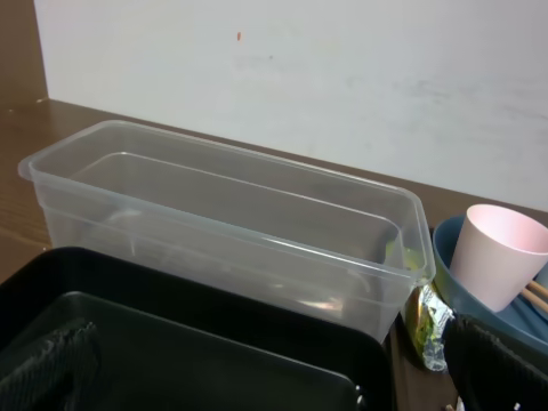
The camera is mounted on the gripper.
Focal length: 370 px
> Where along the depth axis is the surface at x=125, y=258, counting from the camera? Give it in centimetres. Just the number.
30.1
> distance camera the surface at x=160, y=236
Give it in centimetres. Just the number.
27.7
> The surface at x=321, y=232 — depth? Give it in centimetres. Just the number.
36.2
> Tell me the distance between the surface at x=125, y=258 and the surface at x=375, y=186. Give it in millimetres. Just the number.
220
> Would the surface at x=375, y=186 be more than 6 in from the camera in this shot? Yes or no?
Yes.
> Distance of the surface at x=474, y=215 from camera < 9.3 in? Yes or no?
No.
